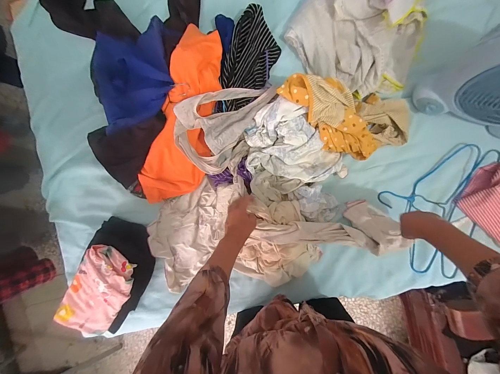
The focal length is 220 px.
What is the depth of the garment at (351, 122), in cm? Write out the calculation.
Endpoints: (276, 92), (408, 131)
Physical size ≈ 38.1 cm
Apparent size = √((408 − 276)² + (131 − 92)²) = 138 px
Depth = focal length × physical size / apparent size = 220 × 38.1 / 138 = 60.7 cm
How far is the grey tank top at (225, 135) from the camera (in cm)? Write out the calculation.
Endpoints: (174, 106), (265, 106)
Physical size ≈ 26.5 cm
Apparent size = 265 − 174 = 91 px
Depth = focal length × physical size / apparent size = 220 × 26.5 / 91 = 64.1 cm
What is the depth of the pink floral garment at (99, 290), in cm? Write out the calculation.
Endpoints: (118, 251), (79, 331)
Physical size ≈ 25.5 cm
Apparent size = √((118 − 79)² + (331 − 251)²) = 89 px
Depth = focal length × physical size / apparent size = 220 × 25.5 / 89 = 63.0 cm
